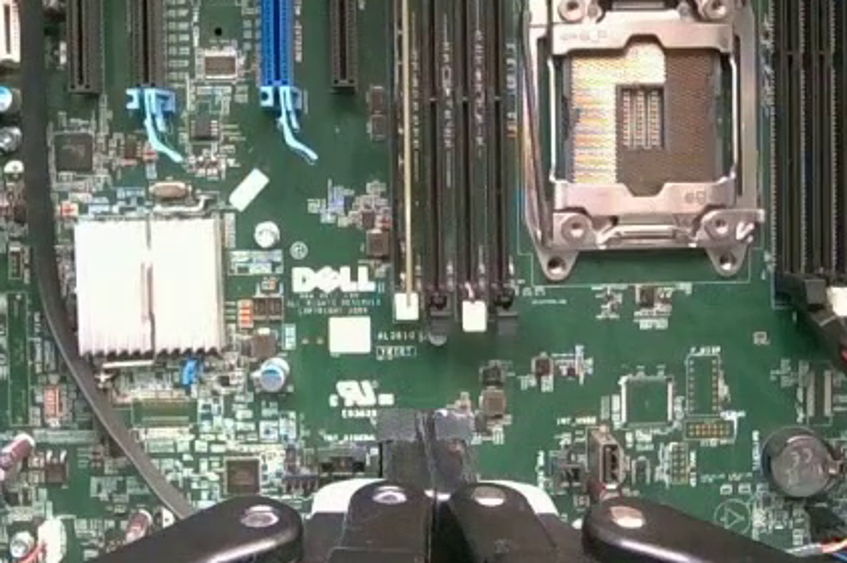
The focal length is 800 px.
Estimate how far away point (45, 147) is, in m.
0.250
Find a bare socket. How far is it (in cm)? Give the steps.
Pixel: (638, 115)
Endpoints: (528, 120), (757, 113)
Apparent span = √((757 − 528)² + (120 − 113)²) = 229 px
True span ≈ 7.7 cm
Depth = focal length × true span / apparent span = 800 × 7.7 / 229 = 26.9 cm
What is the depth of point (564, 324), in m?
0.260
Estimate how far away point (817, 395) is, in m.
0.262
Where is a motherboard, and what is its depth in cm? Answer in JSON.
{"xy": [341, 101], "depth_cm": 25.8}
